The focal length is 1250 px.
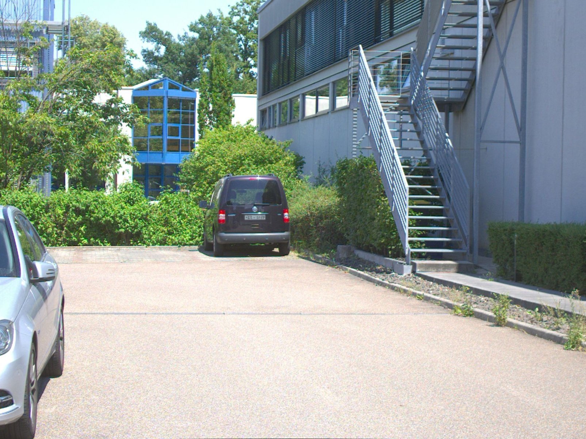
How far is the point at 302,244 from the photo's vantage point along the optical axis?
3135 centimetres

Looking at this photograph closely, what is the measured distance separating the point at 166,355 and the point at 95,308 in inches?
194

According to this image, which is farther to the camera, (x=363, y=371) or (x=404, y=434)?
(x=363, y=371)

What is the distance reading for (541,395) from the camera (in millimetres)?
9919

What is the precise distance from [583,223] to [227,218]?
32.9 feet

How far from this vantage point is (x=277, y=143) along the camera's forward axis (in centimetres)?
4604

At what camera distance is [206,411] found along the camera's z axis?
8932mm

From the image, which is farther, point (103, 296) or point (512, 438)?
point (103, 296)

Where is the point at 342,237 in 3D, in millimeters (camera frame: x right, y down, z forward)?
(1110, 391, 27989)

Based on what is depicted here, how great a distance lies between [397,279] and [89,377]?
38.3ft

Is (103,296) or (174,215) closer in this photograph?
(103,296)

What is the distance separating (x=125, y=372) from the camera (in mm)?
10775

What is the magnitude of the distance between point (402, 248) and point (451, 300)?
18.5ft

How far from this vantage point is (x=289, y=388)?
396 inches

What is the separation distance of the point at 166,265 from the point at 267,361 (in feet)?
46.6

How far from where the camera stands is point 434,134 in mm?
24579

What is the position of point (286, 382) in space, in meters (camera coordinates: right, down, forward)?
(-0.05, 1.35, 10.39)

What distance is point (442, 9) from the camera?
24.6 metres

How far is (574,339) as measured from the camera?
13.2m

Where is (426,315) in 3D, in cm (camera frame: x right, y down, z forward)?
(176, 126, 1658)

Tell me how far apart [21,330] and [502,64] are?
1817 centimetres

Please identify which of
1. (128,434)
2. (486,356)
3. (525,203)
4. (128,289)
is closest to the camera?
(128,434)

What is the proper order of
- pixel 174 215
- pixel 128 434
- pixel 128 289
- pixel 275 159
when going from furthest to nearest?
1. pixel 275 159
2. pixel 174 215
3. pixel 128 289
4. pixel 128 434
